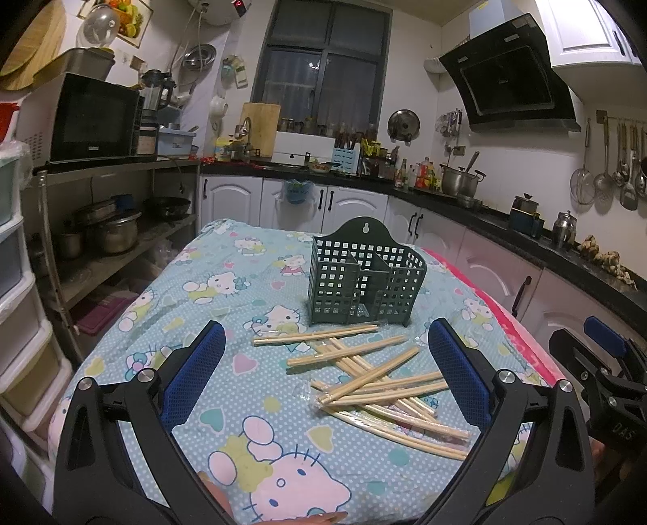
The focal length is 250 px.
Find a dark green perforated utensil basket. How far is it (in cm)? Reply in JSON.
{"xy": [347, 286], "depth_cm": 36.5}
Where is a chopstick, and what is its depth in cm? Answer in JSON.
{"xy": [369, 347], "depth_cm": 32.7}
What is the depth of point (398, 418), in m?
0.21
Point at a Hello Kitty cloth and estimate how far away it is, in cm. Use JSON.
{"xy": [282, 460], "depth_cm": 16.5}
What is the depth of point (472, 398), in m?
0.06
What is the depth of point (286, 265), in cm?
57.3
